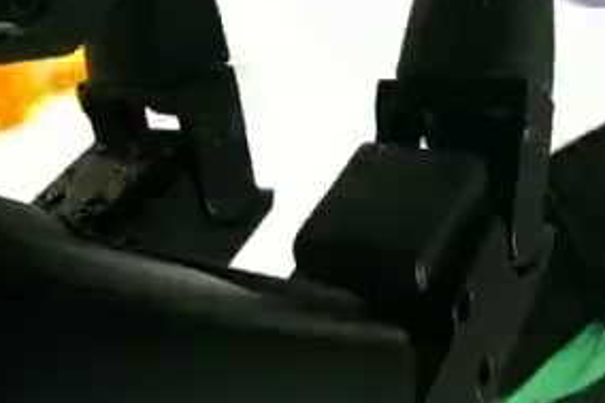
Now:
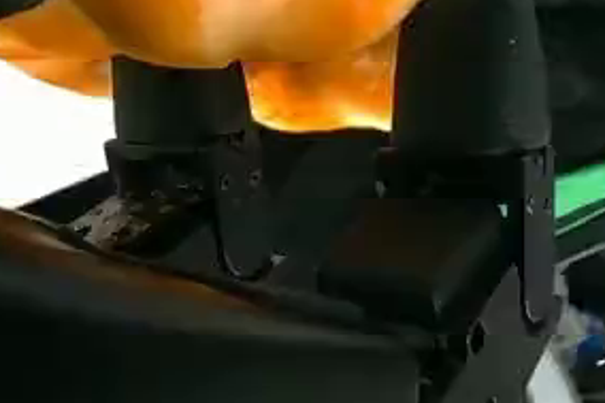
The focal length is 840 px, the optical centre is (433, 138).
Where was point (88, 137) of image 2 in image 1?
hidden
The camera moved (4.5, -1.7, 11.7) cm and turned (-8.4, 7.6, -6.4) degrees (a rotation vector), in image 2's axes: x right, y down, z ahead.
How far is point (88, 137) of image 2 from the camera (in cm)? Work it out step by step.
In image 1: hidden, so can't triangulate
Depth by eye ~ 45.6 cm
